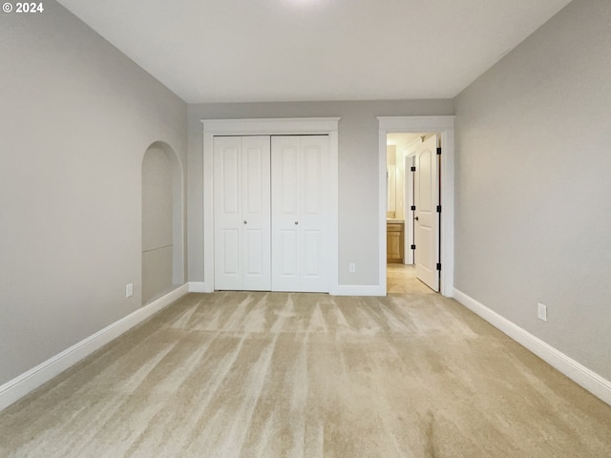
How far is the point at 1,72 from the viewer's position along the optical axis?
158 cm

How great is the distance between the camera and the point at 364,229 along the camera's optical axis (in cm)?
369

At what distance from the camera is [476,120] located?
10.0 ft

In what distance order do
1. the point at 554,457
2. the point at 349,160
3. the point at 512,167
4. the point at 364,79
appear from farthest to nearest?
the point at 349,160 > the point at 364,79 > the point at 512,167 > the point at 554,457

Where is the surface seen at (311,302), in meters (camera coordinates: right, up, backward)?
(0.07, -0.89, -3.42)

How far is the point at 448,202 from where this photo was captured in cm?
359

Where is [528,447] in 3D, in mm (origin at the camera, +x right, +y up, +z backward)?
(1025, -1003, -1312)

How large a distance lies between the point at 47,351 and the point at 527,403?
2948 millimetres

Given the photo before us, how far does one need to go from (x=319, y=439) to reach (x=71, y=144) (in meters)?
2.45

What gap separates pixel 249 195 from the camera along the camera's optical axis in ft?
12.5

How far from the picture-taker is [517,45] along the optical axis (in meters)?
2.40

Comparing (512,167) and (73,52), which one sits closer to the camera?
(73,52)

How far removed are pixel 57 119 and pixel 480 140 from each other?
12.0ft

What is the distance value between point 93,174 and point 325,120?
8.36ft

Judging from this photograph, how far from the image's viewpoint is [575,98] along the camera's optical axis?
1.85 metres

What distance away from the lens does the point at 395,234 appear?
19.9 ft

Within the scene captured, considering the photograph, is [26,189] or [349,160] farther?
[349,160]

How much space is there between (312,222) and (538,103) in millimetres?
2476

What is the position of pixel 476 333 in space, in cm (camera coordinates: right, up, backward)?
(153, -94, -256)

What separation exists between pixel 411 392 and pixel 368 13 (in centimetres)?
254

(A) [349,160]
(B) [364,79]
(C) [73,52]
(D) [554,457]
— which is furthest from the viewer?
(A) [349,160]

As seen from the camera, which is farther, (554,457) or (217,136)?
(217,136)

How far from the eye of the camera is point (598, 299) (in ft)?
5.65
